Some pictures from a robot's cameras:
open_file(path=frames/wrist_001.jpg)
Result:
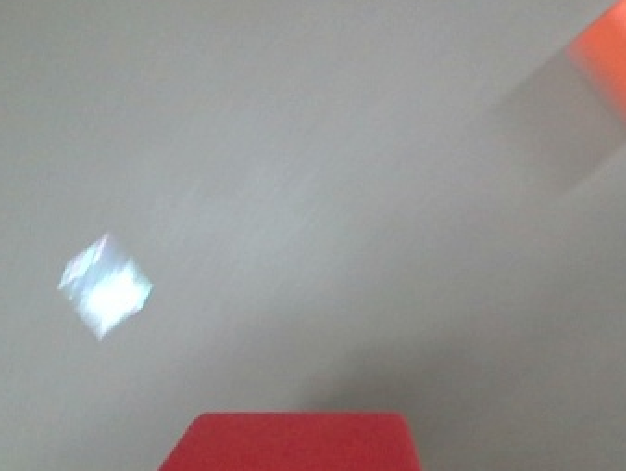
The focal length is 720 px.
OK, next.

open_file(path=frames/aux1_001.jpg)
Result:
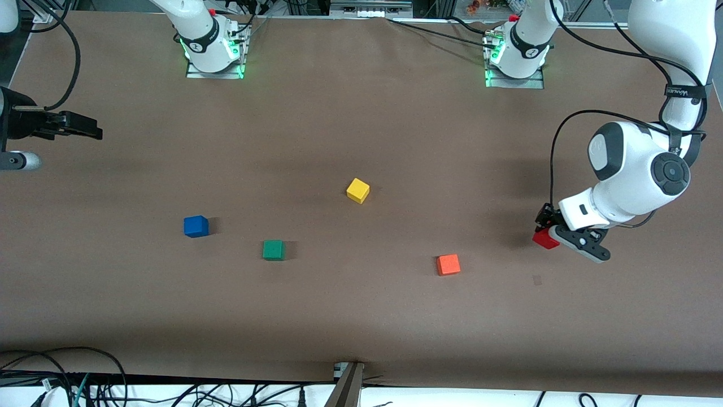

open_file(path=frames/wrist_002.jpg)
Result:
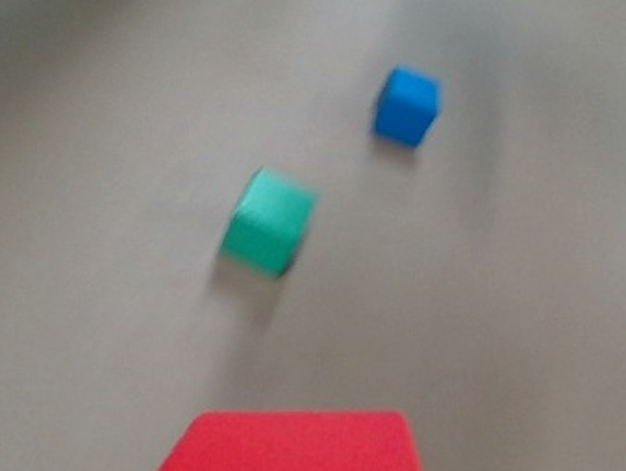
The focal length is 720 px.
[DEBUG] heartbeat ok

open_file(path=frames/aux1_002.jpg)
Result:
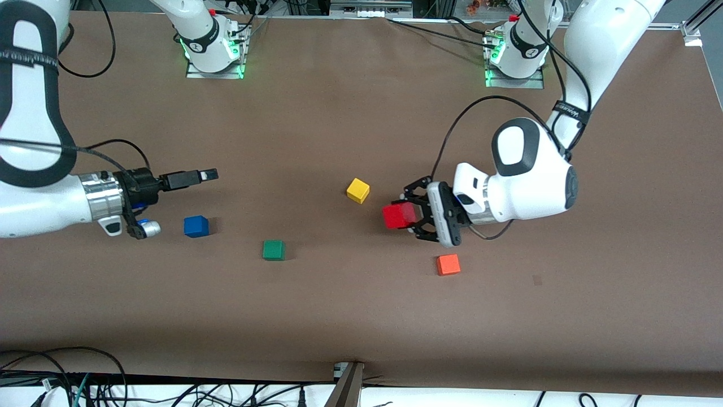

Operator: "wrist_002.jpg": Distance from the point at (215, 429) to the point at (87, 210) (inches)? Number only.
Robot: 15.3
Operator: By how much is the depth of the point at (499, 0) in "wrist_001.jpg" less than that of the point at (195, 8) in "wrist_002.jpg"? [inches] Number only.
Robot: 16.1
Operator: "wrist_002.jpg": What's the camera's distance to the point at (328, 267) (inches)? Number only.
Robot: 22.3
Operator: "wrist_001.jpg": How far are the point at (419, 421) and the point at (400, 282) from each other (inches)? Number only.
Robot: 2.4
